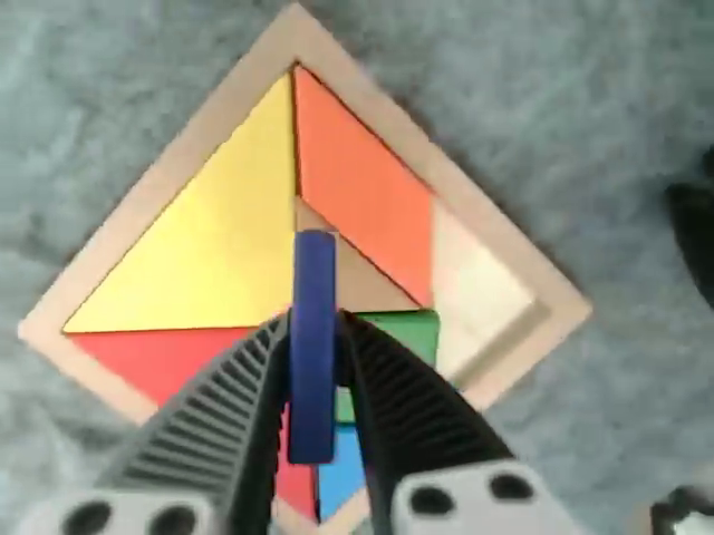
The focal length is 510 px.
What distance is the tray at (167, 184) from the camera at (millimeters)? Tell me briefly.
Its depth is about 134 mm.

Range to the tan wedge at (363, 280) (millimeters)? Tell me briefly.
Close to 142 mm.

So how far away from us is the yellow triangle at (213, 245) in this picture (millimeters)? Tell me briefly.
Looks like 138 mm.

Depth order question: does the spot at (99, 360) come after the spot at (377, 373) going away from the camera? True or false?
True

